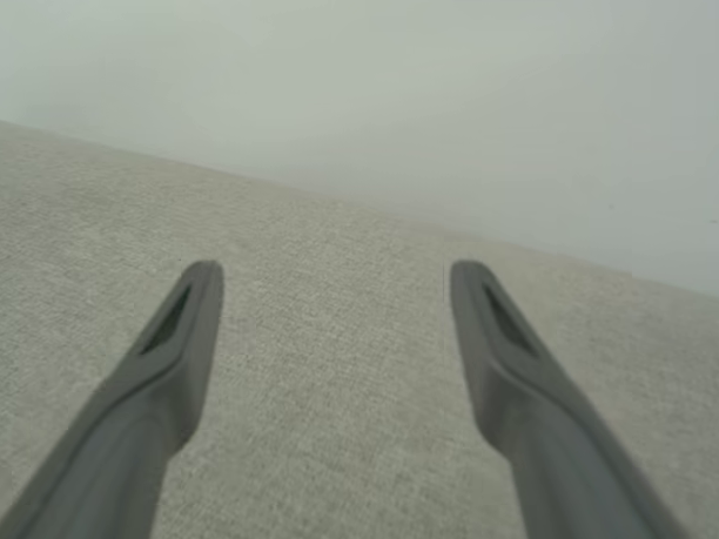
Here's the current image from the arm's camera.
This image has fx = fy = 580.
<question>How far do you reckon point <7, 405> is from point <125, 464>? [inches]</question>
<answer>~5.5 in.</answer>
<question>I'm wondering how far point <685, 452> is from point <22, 207>. [inches]</question>
<answer>~13.0 in.</answer>
<question>Depth of point <511, 341> from the viewer? [inches]</question>
<answer>~3.5 in.</answer>
<question>Point <22, 207> is less than 21 in from camera, true? (Y/N)</question>
<answer>Y.</answer>
<question>How far away does point <552, 297> sit from the point where this was shot? [inches]</question>
<answer>~11.1 in.</answer>
<question>Give me the difference in range between point <685, 452> and point <125, 464>, the first being farther. [inches]</question>
<answer>~4.8 in.</answer>
<question>Point <7, 405> — depth? [inches]</question>
<answer>~7.1 in.</answer>
